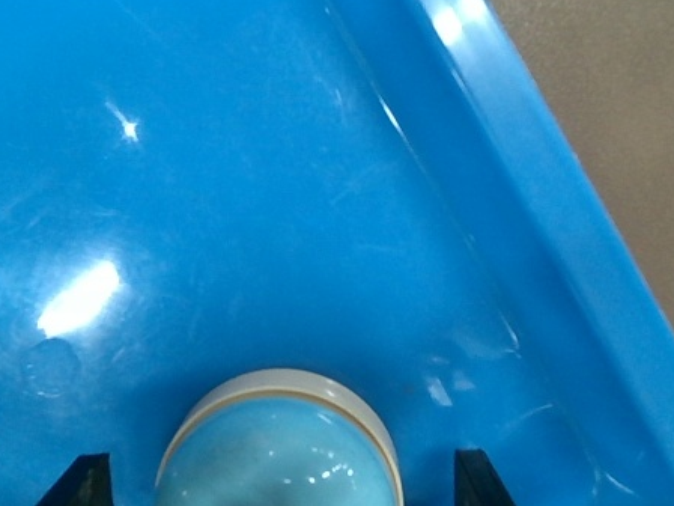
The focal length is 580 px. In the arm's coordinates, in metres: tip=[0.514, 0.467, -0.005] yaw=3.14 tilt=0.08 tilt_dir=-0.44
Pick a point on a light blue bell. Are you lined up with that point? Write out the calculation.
Light blue bell: at (282, 491)
Spot straight below the gripper: (282, 462)
Offset right in the image ≈ 0.005 m
Offset up in the image ≈ 0.012 m, ignoring height (the point only appears below the landing spot because of the viewpoint)
Image right, in the arm's axes = (cos(yaw), sin(yaw)) = (cos(3.14), sin(3.14)) = (-1.000, 0.002)
Image up, in the arm's axes = (-sin(yaw), cos(yaw)) = (-0.002, -1.000)
Move = offset right × image right + offset up × image up = 0.005 × (-1.000, 0.002) + 0.012 × (-0.002, -1.000) = (-0.005, -0.012) m
Target = tip + move = (0.514, 0.467) + (-0.005, -0.012) = (0.509, 0.455) m
Distance to move = √((-0.005)² + (-0.012)²) = 0.013 m
Lined up (within 0.02 m)? 0.013 < 0.02, so yes
